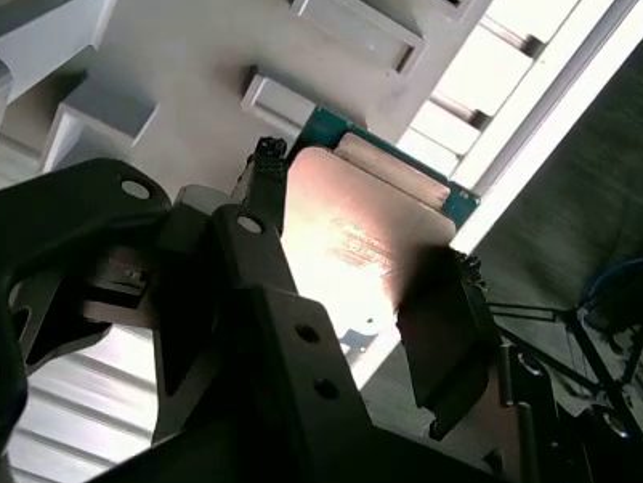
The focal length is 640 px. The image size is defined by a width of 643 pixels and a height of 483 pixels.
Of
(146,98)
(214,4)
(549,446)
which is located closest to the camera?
(549,446)

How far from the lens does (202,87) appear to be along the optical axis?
0.964 ft

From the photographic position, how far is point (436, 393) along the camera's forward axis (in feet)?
0.432

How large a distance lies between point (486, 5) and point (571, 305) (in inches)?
48.89

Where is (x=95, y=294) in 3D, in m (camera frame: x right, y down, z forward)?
(-0.037, 0.009, 0.105)

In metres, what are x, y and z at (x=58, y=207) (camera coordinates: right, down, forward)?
(-0.038, -0.005, 0.093)

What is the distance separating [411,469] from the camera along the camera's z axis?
0.081 m

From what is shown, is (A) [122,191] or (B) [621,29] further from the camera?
(B) [621,29]

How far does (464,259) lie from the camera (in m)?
0.151

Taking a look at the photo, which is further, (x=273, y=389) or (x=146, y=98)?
(x=146, y=98)

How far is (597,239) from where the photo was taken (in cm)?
130.9

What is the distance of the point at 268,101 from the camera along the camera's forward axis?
288 millimetres

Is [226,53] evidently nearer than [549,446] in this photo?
No

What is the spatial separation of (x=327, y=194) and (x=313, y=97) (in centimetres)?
15.7

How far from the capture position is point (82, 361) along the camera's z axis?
1.256 ft

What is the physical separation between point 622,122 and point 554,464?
1232mm

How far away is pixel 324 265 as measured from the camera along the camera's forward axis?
0.153m

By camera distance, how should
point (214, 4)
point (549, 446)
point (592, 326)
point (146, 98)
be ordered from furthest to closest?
point (592, 326) → point (146, 98) → point (214, 4) → point (549, 446)

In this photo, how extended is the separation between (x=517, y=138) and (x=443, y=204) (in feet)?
0.619

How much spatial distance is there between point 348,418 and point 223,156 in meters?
0.249

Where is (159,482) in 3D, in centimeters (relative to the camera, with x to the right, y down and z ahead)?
(-1.7, 2.5, 6.5)

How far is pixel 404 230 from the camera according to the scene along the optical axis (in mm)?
153

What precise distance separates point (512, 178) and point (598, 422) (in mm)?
230
